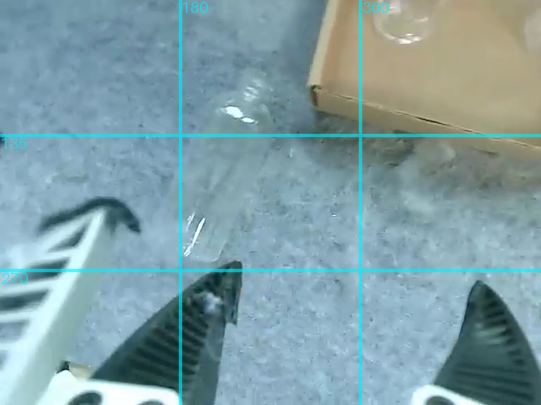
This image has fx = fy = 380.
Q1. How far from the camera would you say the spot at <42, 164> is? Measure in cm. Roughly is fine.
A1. 26

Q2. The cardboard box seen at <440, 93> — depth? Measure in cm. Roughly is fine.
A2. 22

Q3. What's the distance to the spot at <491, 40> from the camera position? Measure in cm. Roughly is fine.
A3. 21

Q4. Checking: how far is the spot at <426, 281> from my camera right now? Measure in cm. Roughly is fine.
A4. 22

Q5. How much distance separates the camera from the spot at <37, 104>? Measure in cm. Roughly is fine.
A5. 26

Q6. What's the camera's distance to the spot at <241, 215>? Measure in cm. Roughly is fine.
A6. 24

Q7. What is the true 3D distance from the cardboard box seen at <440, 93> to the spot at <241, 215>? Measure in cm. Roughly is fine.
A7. 14

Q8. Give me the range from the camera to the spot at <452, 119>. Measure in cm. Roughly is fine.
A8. 21

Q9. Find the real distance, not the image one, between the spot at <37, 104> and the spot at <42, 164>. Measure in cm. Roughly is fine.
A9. 4

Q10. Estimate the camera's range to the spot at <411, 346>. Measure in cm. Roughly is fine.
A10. 22

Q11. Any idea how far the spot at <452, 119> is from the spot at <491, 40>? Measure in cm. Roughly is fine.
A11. 5

